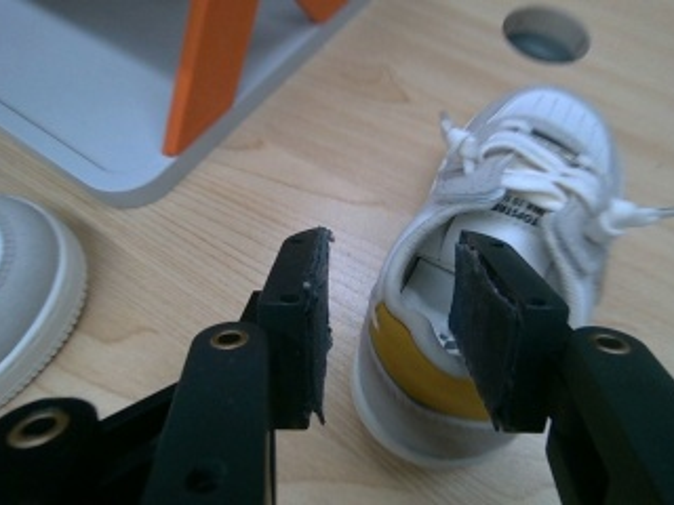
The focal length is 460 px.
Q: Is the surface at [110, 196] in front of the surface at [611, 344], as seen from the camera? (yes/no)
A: No.
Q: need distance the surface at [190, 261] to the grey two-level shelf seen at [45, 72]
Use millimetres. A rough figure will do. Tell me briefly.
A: 126 millimeters or so.
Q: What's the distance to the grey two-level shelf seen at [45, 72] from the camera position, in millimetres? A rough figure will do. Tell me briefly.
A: Around 225 millimeters.
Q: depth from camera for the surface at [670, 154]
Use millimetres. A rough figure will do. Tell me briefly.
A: The surface at [670, 154] sits about 216 millimeters away.
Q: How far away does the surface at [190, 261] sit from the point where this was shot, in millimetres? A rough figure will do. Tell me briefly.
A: It's about 189 millimeters away.
